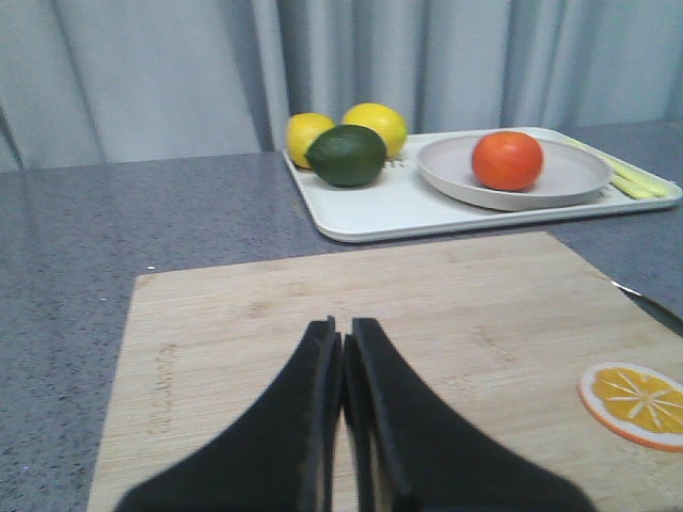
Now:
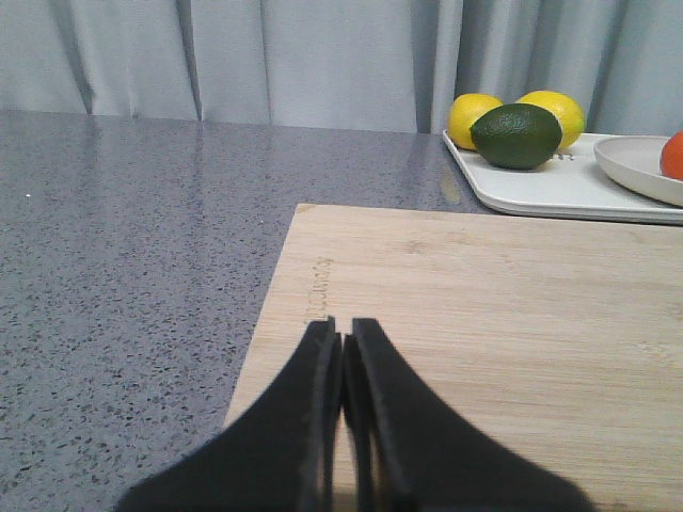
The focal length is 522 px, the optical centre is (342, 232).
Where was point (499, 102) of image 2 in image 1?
[329, 122]
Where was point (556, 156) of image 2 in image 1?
[388, 164]
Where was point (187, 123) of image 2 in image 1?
[7, 176]
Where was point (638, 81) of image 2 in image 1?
[451, 80]
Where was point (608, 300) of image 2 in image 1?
[425, 335]
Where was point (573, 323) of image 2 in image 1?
hidden
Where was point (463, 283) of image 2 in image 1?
hidden
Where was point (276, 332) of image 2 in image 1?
[122, 451]
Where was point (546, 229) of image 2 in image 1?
[376, 262]
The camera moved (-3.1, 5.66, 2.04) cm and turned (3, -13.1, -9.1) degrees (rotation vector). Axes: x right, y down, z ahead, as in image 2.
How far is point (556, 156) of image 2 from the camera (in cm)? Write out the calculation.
Match in image 1: (388, 164)
Lens distortion: small
Corrected for the turn = (388, 164) rotated by (-3, 13.1, 9.1) degrees = (521, 207)
Parallax in y = 207 - 156 = 51 px
Pixels from centre = 207 - 232 = -25 px
Depth = (focal length * move down - pixels from centre * move ahead) / parallax = (522 * 5.66 - (-25) * 2.04) / 51 = (2954.52 - (-51)) / 51 = 3005.52 / 51 = 58.9 cm
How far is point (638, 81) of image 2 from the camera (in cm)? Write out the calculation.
Match in image 1: (451, 80)
Lens distortion: small
Corrected for the turn = (451, 80) rotated by (-3, 13.1, 9.1) degrees = (604, 128)
Parallax in y = 128 - 81 = 47 px
Pixels from centre = 128 - 232 = -104 px
Depth = (focal length * move down - pixels from centre * move ahead) / parallax = (522 * 5.66 - (-104) * 2.04) / 47 = (2954.52 - (-212.16)) / 47 = 3166.68 / 47 = 67.4 cm
